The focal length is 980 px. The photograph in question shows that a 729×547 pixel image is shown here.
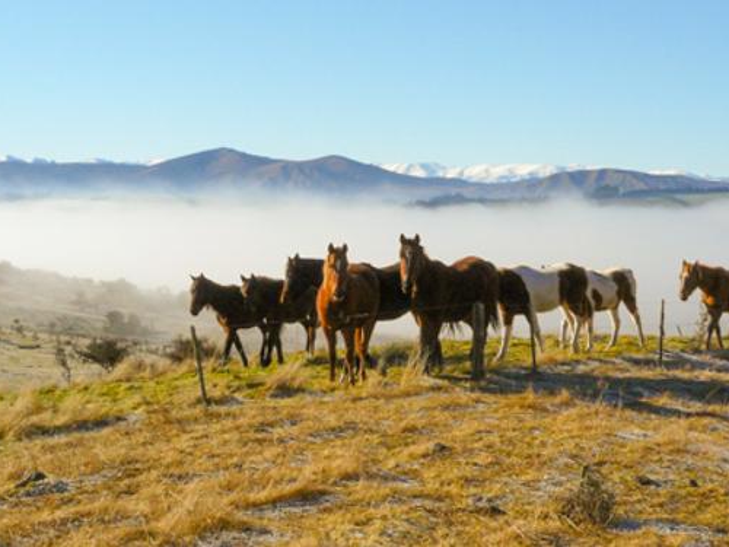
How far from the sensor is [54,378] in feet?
123

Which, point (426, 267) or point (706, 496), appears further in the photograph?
point (426, 267)

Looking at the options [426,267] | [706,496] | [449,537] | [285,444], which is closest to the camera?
[449,537]

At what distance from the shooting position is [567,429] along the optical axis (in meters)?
13.7

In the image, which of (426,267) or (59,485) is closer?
(59,485)

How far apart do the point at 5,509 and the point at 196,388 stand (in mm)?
8894

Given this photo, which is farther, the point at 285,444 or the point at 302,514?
the point at 285,444

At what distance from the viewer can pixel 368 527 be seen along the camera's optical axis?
899cm

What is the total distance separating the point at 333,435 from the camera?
44.5 ft

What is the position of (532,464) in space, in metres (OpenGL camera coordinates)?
(2.01, -2.27, -11.61)

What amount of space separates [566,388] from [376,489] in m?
8.20

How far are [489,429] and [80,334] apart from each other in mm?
59732

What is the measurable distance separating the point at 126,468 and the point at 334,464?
254 cm

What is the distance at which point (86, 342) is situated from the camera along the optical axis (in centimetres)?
6258

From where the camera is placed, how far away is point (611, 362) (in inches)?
853

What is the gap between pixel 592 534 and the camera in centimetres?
894

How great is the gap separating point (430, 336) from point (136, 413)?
613 centimetres

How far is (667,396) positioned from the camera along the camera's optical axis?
16877 millimetres

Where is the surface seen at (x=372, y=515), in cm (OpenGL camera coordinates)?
(8, -231, -932)

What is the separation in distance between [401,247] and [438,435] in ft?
17.7

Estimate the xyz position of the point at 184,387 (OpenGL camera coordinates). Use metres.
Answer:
(-3.54, -2.24, -19.32)

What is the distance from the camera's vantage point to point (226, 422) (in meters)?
14.7

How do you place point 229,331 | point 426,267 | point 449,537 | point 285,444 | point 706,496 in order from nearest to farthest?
point 449,537, point 706,496, point 285,444, point 426,267, point 229,331
